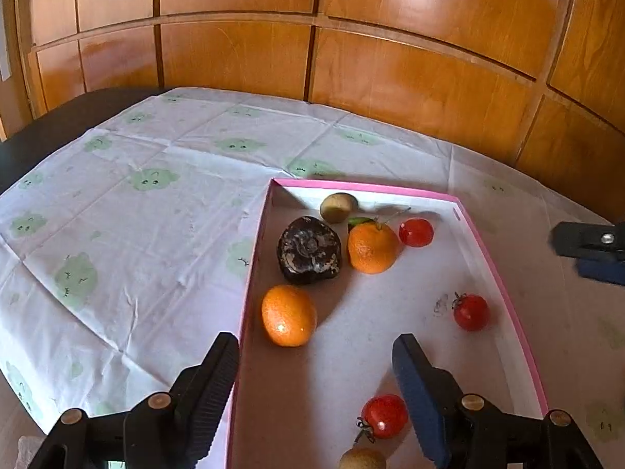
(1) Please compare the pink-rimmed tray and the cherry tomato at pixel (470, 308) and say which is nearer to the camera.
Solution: the pink-rimmed tray
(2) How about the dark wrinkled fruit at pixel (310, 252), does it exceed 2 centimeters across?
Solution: yes
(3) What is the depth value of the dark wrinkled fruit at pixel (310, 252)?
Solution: 22.9 centimeters
